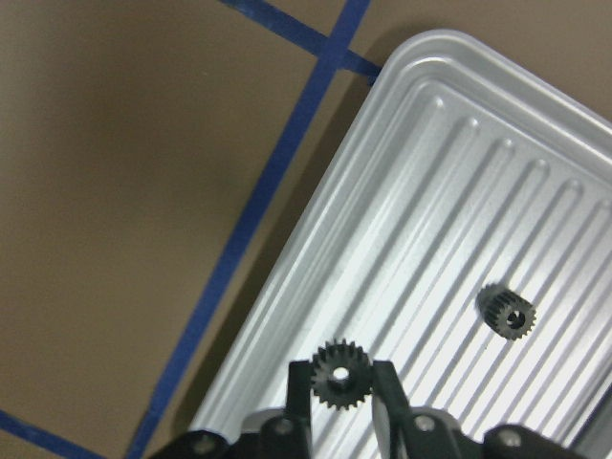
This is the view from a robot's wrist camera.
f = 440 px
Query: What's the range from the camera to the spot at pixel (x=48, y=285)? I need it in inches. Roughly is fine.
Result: 9in
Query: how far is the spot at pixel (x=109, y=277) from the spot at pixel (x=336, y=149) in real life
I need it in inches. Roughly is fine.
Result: 5in
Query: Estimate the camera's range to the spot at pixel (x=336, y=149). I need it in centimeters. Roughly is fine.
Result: 21cm
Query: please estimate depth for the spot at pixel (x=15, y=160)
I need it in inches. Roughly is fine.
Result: 8in
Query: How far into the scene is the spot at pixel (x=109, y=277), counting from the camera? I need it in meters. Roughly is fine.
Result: 0.22m
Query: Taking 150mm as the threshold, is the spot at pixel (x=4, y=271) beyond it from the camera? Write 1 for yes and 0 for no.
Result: 1
